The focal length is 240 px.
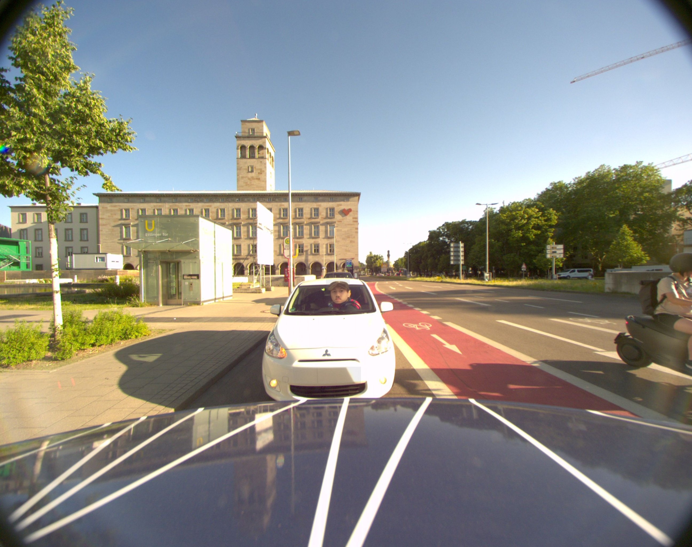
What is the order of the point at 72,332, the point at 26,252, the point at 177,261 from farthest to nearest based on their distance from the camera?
the point at 26,252, the point at 177,261, the point at 72,332

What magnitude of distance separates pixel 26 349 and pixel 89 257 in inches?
2284

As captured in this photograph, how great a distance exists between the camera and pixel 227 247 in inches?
557

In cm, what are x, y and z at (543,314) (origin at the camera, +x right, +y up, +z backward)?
(704, -136, -872)

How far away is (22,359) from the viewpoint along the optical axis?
13.2 feet

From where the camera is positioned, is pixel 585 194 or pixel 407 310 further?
pixel 585 194

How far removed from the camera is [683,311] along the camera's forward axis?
3.02m

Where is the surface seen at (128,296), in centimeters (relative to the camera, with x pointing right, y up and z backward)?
(-1279, -118, -1419)

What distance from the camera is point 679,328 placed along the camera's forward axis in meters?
3.02

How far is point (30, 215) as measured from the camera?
57947 mm

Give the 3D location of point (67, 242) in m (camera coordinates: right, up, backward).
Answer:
(-66.97, 8.18, -58.27)

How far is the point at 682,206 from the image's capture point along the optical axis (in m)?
56.7

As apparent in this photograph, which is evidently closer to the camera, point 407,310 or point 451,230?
point 407,310

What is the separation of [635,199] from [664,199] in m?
13.8

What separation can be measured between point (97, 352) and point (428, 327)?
7.84m

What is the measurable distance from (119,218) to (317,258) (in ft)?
150

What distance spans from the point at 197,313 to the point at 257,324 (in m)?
3.79

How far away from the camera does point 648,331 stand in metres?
3.38

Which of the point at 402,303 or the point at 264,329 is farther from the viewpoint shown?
the point at 402,303

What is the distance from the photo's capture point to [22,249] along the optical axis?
47379 mm

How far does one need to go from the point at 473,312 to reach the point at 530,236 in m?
52.7

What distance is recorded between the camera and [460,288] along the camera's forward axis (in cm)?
2172

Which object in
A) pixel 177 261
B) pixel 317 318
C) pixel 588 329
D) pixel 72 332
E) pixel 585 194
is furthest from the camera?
pixel 585 194
